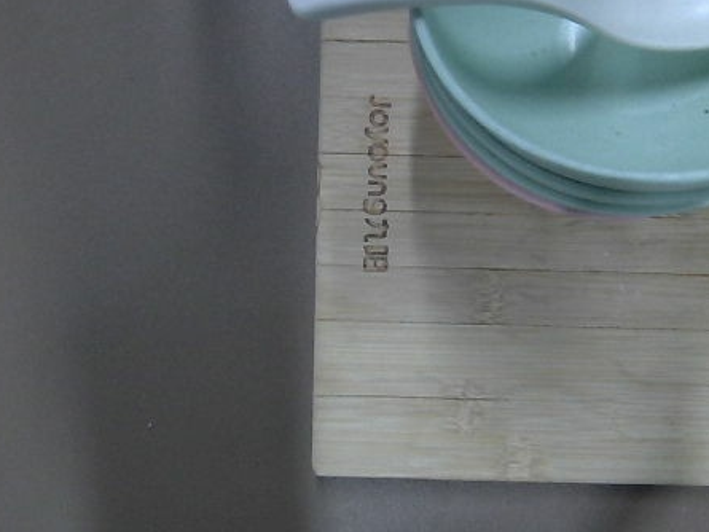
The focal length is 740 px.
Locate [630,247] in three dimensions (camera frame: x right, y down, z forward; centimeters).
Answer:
(11.1, -0.7, 29.2)

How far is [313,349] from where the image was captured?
308 millimetres

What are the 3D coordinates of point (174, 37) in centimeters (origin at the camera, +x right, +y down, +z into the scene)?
(-7.4, -9.5, 31.0)

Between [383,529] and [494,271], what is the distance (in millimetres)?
118

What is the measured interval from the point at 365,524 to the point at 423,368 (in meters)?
0.072

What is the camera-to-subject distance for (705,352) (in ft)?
0.955

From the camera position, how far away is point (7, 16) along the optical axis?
0.314m

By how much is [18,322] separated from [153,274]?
0.061 meters

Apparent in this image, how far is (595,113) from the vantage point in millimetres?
233

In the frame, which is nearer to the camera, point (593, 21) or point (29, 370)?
point (593, 21)

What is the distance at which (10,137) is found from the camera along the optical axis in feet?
1.034

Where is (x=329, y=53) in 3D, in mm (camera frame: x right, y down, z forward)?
(-10, -85, 297)

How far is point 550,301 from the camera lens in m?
0.293

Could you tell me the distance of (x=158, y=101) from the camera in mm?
311

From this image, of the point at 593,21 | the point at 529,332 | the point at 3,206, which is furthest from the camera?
the point at 3,206

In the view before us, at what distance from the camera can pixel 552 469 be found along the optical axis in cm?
29.4

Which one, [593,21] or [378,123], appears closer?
[593,21]

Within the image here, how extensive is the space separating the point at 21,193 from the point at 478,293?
0.639ft

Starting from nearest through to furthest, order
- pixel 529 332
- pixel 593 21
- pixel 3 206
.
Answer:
pixel 593 21
pixel 529 332
pixel 3 206

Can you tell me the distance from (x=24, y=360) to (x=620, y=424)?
24.9cm

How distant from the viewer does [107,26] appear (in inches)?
12.27

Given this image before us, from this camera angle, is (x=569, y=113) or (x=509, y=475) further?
(x=509, y=475)

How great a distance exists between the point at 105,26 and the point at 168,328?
0.128m
